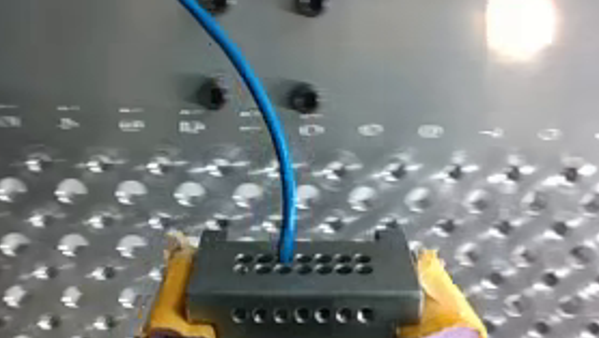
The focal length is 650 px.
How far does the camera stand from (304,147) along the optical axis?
0.219 meters

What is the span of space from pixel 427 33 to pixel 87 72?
0.110 meters

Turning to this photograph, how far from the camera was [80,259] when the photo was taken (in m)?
0.227

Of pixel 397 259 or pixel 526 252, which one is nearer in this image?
pixel 397 259

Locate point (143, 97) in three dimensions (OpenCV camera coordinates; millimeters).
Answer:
(-51, -23, 212)

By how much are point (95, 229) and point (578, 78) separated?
0.558ft

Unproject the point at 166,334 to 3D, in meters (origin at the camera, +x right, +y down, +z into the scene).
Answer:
(-0.022, 0.028, 0.109)

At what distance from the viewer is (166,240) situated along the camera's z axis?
0.739ft

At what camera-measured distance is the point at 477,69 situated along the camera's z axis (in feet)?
0.700

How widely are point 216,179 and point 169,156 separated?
1.8cm

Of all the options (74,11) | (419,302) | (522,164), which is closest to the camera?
(419,302)

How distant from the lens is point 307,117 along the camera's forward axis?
0.707ft

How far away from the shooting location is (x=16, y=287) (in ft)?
0.752

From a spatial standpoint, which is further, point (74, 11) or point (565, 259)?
point (565, 259)

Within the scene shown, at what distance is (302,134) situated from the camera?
21.7cm

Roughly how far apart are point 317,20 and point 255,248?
0.349 ft

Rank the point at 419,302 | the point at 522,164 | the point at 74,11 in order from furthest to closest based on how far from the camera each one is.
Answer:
the point at 522,164 > the point at 74,11 > the point at 419,302

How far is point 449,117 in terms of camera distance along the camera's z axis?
0.218 meters

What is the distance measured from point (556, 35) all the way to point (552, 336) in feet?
0.365

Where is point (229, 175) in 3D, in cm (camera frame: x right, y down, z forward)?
(-2.4, 0.2, 22.1)

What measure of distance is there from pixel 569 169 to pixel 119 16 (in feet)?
0.519

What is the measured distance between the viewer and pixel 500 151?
22.2cm

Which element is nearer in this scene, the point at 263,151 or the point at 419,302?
the point at 419,302
